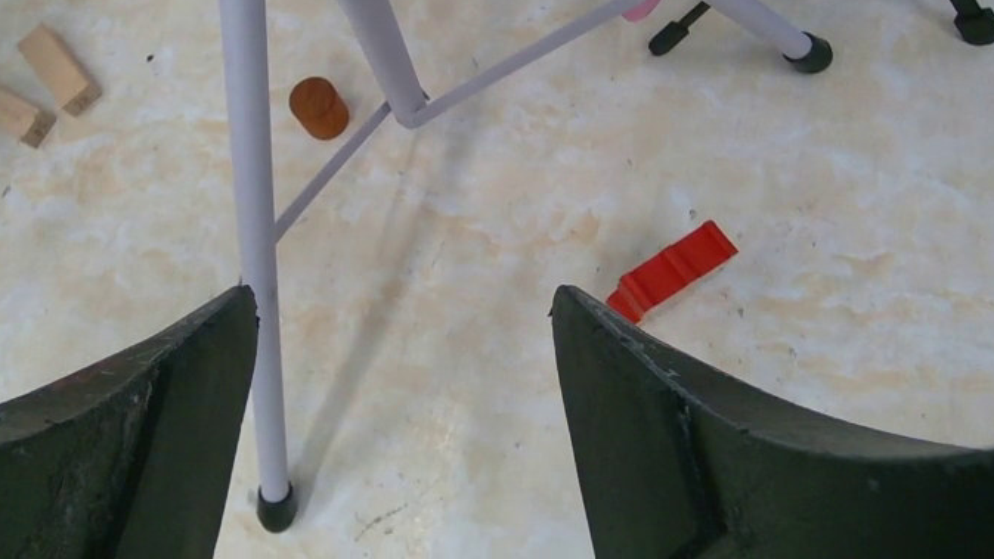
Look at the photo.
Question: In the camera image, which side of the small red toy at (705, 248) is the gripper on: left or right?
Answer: Left

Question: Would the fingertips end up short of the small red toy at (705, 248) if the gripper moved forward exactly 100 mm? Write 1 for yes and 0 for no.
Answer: 0

